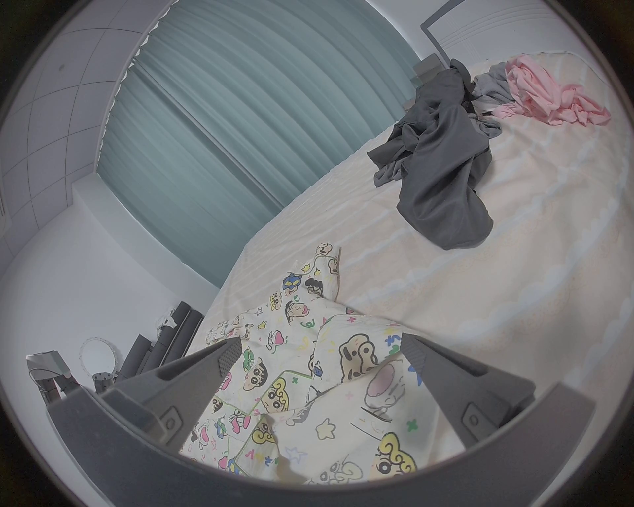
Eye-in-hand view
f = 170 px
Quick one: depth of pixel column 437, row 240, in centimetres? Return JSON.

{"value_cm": 15.9}

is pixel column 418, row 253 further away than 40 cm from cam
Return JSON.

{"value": false}

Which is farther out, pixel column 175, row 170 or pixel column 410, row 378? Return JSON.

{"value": "pixel column 175, row 170"}

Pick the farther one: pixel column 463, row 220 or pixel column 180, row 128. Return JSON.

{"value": "pixel column 180, row 128"}

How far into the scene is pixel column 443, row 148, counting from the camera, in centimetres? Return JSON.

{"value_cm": 14.4}

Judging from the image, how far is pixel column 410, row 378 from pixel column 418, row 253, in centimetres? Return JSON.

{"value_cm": 13.4}

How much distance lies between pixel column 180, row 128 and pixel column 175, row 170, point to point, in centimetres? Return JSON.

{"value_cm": 41.2}

